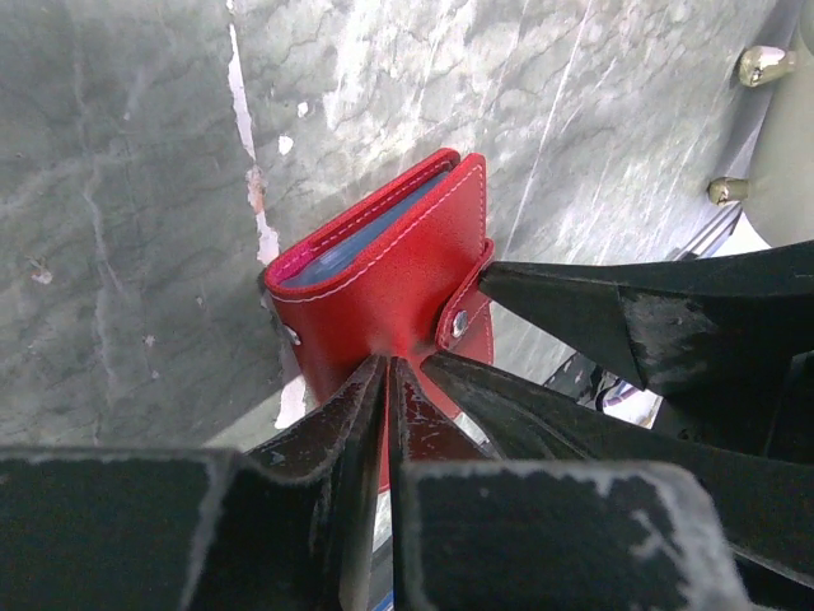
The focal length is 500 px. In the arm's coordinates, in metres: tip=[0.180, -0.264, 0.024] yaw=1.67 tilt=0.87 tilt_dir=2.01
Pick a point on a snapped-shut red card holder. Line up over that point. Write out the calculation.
Snapped-shut red card holder: pixel (402, 298)
Spot straight below the gripper: (409, 371)
Error right in the image ≈ 0.001 m
Error up in the image ≈ 0.023 m
Image right, in the arm's axes = (cos(yaw), sin(yaw)) = (cos(1.67), sin(1.67)) = (-0.099, 0.995)
Image up, in the arm's axes = (-sin(yaw), cos(yaw)) = (-0.995, -0.099)
Move = error right · image right + error up · image up = 0.001 · (-0.099, 0.995) + 0.023 · (-0.995, -0.099) = (-0.023, -0.001) m
New position = tip + move = (0.180, -0.264) + (-0.023, -0.001) = (0.157, -0.265) m
Length of the move = √((-0.023)² + (-0.001)²) = 0.023 m
Lined up already (within 0.02 m)? 0.023 ≥ 0.02, so no
